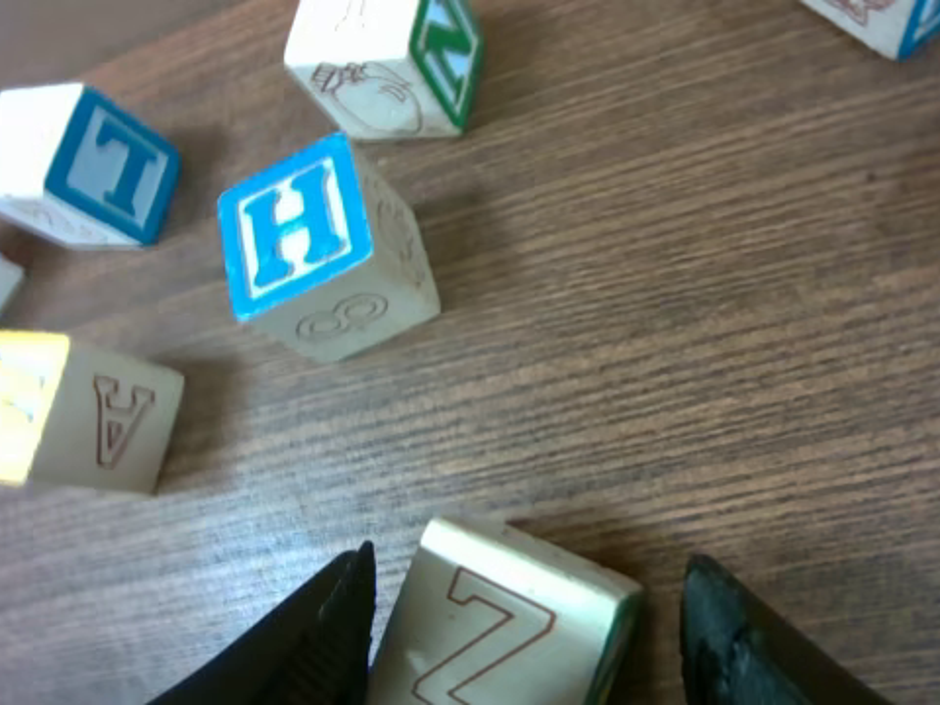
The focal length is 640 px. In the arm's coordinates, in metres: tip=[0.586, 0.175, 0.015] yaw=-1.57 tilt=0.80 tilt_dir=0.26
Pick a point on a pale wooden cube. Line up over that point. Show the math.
Pale wooden cube: at (384, 55)
Going straight down, the gripper lands at: (527, 584)
Offset right in the picture ≈ -0.030 m
Offset up in the picture ≈ 0.102 m
Picture right, in the arm's axes = (cos(yaw), sin(yaw)) = (cos(-1.57), sin(-1.57)) = (0.001, -1.000)
Picture up, in the arm's axes = (-sin(yaw), cos(yaw)) = (1.000, 0.001)
Move = offset right × picture right + offset up × picture up = -0.030 × (0.001, -1.000) + 0.102 × (1.000, 0.001) = (0.102, 0.030) m
New position = tip + move = (0.586, 0.175) + (0.102, 0.030) = (0.688, 0.205) m
Length of the move = √(0.102² + 0.030²) = 0.106 m
Lined up before moving (within 0.02 m)? 0.106 ≥ 0.02, so no
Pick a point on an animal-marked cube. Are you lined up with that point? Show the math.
Animal-marked cube: at (71, 169)
Going straight down, the gripper lands at: (527, 584)
Offset right in the picture ≈ -0.115 m
Offset up in the picture ≈ 0.092 m
Picture right, in the arm's axes = (cos(yaw), sin(yaw)) = (cos(-1.57), sin(-1.57)) = (0.001, -1.000)
Picture up, in the arm's axes = (-sin(yaw), cos(yaw)) = (1.000, 0.001)
Move = offset right × picture right + offset up × picture up = -0.115 × (0.001, -1.000) + 0.092 × (1.000, 0.001) = (0.092, 0.115) m
New position = tip + move = (0.586, 0.175) + (0.092, 0.115) = (0.678, 0.290) m
Length of the move = √(0.092² + 0.115²) = 0.147 m
Lined up (within 0.02 m)? 0.147 ≥ 0.02, so no
